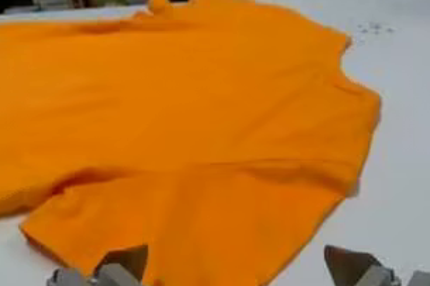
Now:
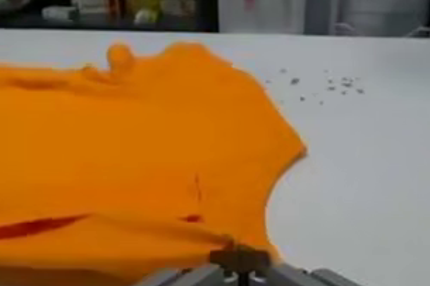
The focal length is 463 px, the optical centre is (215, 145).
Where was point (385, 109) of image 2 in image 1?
[416, 42]
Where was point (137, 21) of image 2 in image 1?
hidden
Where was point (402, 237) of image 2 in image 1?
out of view
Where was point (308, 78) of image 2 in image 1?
[336, 26]
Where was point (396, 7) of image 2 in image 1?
out of view
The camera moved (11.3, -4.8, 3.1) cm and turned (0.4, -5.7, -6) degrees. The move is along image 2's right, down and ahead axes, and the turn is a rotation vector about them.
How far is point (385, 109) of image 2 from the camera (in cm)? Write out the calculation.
Same point in image 1: (416, 42)
Lens distortion: small
Corrected for the turn = (416, 42) rotated by (-0.4, 5.7, 6) degrees = (483, 65)
Disparity in x = 483 − 385 = 98 px
Pixels from centre = 483 − 215 = 268 px
Depth = (focal length × move right − pixels from centre × move ahead) ÷ disparity = (463 × 11.3 − 268 × 3.1) ÷ 98 = (5231.9 − 830.8) ÷ 98 = 4401.1 ÷ 98 = 44.9 cm
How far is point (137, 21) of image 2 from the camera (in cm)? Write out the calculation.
Same point in image 1: hidden, so can't triangulate
Estimated depth ≈ 177.5 cm
